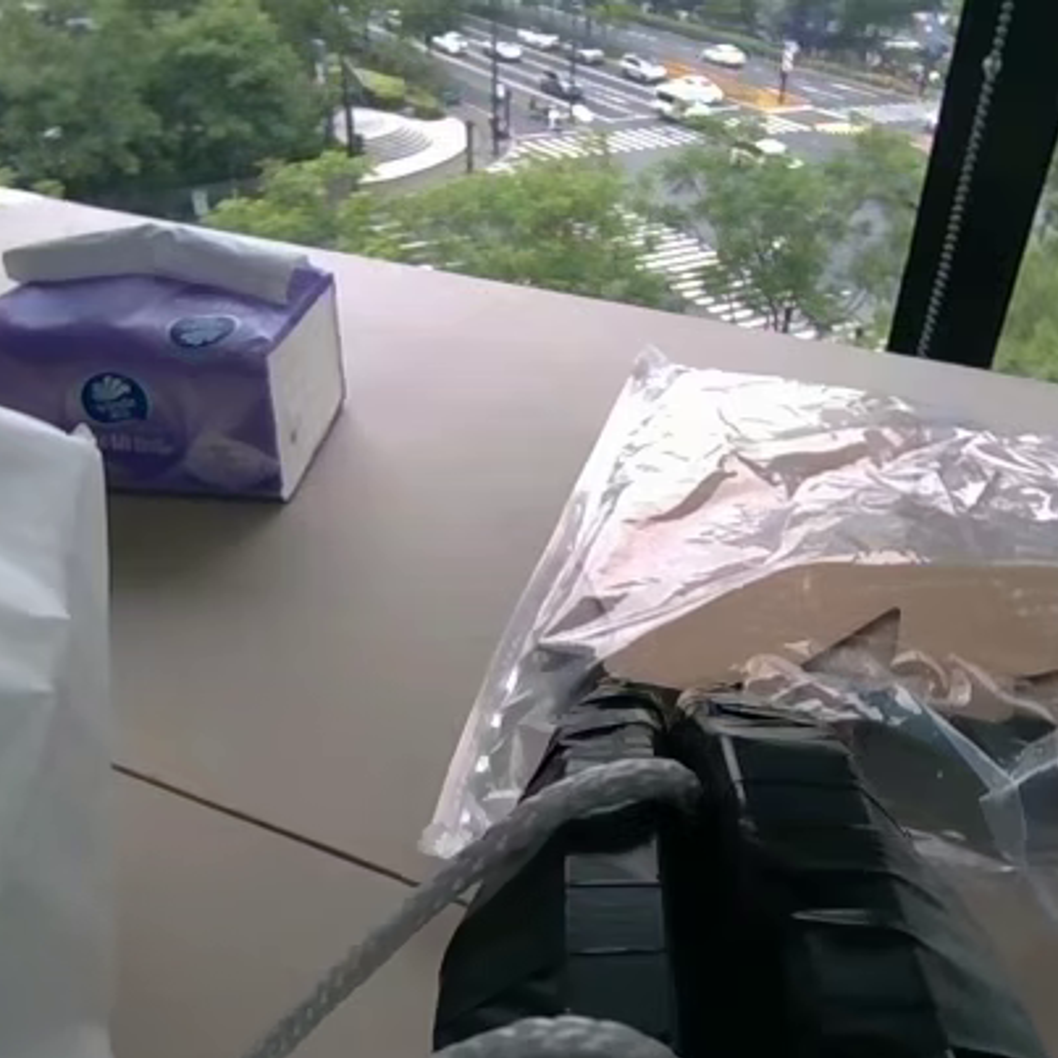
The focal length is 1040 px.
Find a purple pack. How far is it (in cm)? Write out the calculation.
Position in the image: (187, 342)
Opposite edges: (138, 488), (155, 224)
Size in pixels = √((155 - 138)² + (488 - 224)²) = 265 px
Real size ≈ 9.5 cm
Distance from the camera = focal length × real size / size in pixels = 1040 × 9.5 / 265 = 37.3 cm
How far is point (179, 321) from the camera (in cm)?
36.0
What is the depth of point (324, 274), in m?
0.40
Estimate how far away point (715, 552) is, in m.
0.31
